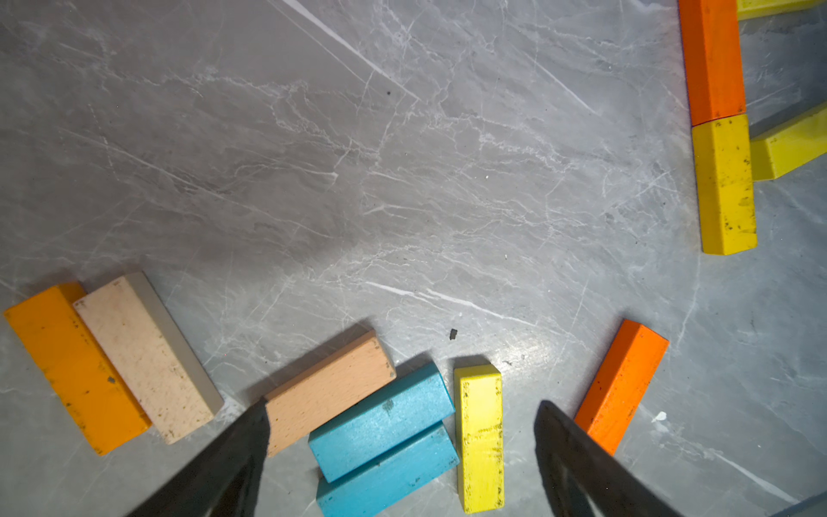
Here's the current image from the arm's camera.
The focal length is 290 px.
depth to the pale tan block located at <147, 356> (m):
0.16
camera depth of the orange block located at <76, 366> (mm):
154
